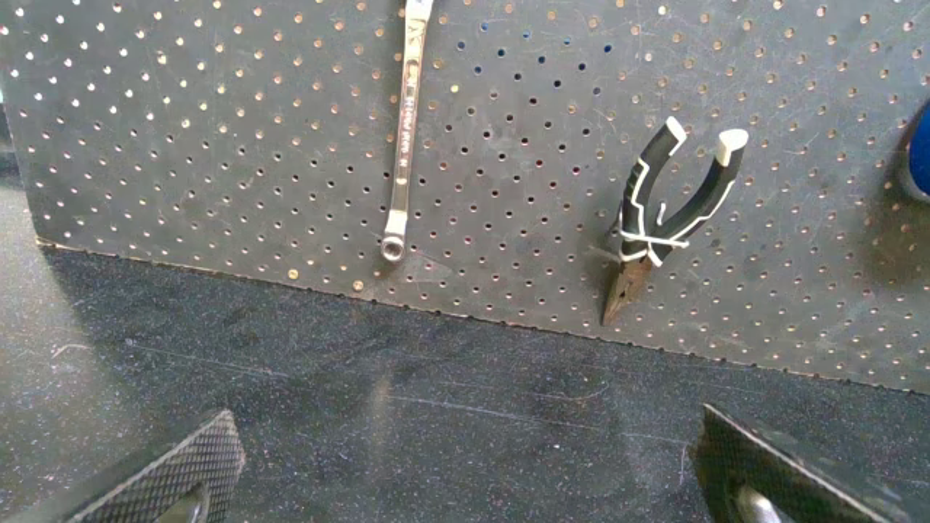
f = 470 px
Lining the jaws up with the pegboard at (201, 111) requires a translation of 8 inches to the left and 1 inch up.
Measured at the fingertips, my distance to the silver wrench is 10 inches.
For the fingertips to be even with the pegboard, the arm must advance 10 inches.
